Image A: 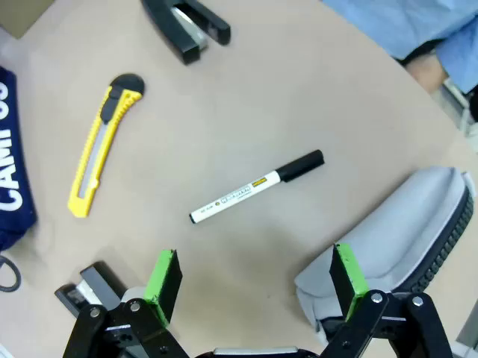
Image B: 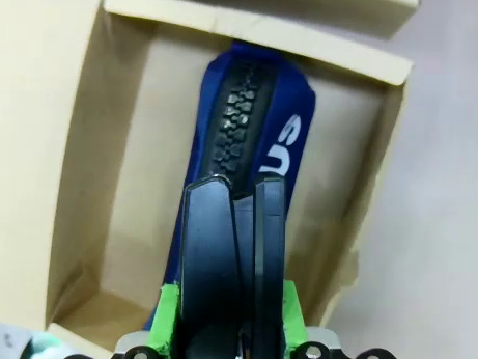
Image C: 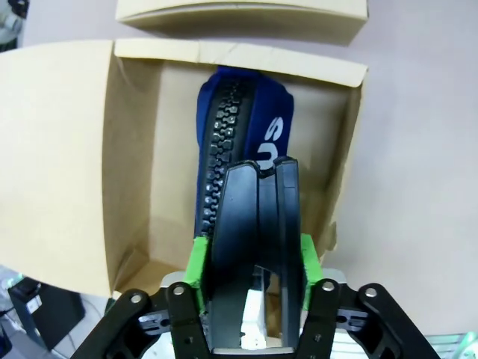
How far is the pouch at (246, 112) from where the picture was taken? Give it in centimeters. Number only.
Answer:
17.6
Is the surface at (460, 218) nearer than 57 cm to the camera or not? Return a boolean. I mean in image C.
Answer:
true
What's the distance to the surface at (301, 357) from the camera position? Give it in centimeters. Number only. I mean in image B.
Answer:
9.9
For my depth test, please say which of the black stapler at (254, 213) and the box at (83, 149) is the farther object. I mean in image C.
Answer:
box
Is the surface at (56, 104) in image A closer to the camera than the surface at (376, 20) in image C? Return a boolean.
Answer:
false
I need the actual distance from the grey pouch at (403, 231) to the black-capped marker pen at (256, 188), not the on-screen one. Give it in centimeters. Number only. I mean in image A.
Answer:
14.2
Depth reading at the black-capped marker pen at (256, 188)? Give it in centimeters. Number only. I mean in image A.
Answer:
25.0
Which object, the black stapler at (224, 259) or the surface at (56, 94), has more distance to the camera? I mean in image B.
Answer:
surface at (56, 94)
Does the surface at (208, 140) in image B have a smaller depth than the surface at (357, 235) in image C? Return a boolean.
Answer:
true
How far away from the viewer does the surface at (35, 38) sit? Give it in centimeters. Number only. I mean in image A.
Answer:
23.8
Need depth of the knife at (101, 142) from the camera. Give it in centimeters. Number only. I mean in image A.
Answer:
23.7
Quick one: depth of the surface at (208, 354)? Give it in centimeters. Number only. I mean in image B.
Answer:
11.8
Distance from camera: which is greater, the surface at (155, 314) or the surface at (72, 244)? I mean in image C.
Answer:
surface at (72, 244)
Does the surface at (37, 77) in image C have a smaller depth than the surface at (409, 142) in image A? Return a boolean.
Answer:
true
